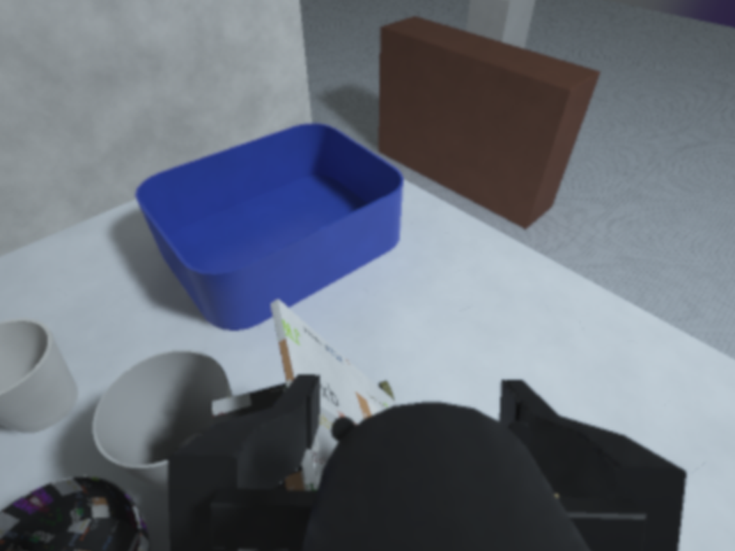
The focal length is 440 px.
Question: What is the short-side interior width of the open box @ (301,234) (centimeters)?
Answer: About 21 centimeters

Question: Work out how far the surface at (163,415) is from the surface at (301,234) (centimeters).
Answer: About 29 centimeters

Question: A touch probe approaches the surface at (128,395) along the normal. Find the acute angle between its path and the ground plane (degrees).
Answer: About 5°

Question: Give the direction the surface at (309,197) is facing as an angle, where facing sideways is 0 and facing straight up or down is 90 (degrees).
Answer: About 90°

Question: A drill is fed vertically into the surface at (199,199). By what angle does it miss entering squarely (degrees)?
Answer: About 90°

